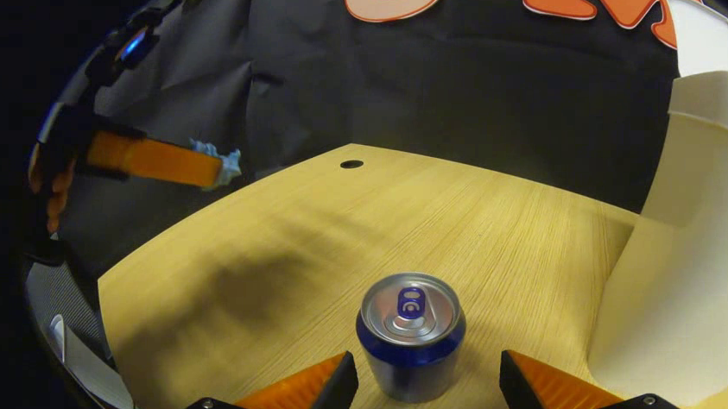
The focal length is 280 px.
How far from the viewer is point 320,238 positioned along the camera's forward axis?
36.2 cm

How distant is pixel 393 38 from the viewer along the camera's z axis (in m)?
0.443

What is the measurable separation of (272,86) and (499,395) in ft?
2.503

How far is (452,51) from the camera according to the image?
1.283ft

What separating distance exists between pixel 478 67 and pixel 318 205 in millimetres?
369

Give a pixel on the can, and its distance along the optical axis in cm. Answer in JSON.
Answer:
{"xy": [412, 333], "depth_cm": 11.7}

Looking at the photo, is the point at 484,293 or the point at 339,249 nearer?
the point at 484,293

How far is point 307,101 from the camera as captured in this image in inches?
24.19

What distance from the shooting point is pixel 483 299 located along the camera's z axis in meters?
0.237

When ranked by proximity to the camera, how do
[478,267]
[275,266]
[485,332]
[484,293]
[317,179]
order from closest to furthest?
1. [485,332]
2. [484,293]
3. [478,267]
4. [275,266]
5. [317,179]

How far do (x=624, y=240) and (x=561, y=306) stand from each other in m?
0.207

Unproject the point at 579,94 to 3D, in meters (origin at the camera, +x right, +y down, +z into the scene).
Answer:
(0.301, -0.207, 0.292)

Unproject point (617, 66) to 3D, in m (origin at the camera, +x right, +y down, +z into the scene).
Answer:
(0.324, -0.250, 0.215)

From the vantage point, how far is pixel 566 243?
0.290m

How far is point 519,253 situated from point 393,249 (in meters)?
0.155

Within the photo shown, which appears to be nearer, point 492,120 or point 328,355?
point 328,355

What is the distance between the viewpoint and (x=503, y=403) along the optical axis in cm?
13.7

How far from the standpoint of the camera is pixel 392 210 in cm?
40.7
